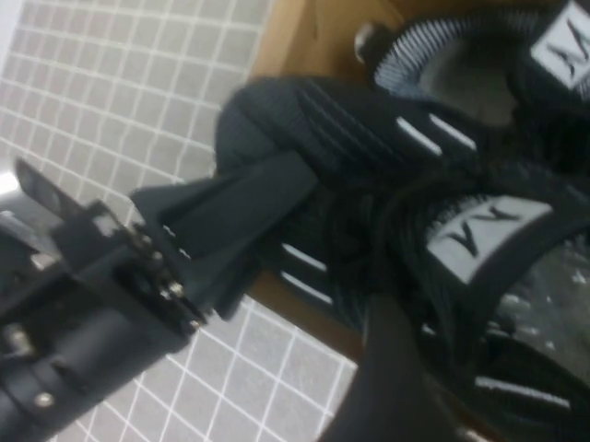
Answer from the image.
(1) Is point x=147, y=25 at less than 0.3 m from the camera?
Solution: No.
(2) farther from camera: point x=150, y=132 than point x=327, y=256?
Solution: Yes.
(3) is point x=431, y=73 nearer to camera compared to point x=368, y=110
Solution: No.
